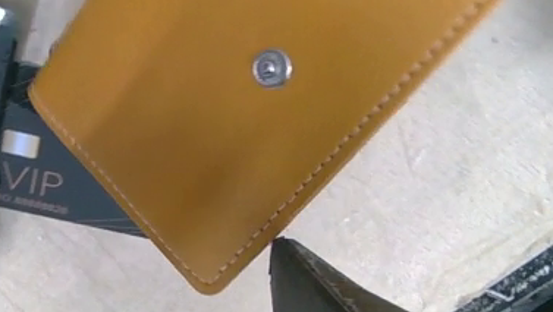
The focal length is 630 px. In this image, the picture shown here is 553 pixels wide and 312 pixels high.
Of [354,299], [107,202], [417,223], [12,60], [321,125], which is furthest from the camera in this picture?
[417,223]

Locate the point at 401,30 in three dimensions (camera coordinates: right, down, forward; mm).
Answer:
(24, -25, 132)

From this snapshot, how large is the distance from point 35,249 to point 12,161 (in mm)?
37

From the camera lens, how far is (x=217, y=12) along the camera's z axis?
0.14m

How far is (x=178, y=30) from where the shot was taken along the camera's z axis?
0.14 metres

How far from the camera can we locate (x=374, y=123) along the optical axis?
0.449ft

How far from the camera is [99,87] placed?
6.00 inches

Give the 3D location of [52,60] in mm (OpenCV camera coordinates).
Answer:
(-58, -25, 156)

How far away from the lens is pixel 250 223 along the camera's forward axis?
5.78 inches

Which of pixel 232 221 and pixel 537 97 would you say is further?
pixel 537 97

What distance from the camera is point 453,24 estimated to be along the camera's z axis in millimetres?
130

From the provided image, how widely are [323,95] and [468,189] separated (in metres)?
0.10

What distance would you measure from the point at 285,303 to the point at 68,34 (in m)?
0.09

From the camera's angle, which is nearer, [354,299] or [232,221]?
[354,299]

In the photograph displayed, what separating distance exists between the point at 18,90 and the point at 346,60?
10.1 cm

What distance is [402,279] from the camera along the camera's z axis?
23.8cm

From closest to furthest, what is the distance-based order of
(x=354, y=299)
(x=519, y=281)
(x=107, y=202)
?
(x=354, y=299), (x=107, y=202), (x=519, y=281)

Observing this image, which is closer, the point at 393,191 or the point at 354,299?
the point at 354,299

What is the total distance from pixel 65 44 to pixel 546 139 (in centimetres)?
15.1

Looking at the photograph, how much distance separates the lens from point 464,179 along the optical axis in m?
0.22

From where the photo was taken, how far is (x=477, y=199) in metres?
0.22

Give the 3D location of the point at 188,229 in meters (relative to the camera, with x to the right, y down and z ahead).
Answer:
(-0.022, 0.018, 0.151)

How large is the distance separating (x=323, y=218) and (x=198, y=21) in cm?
9.9
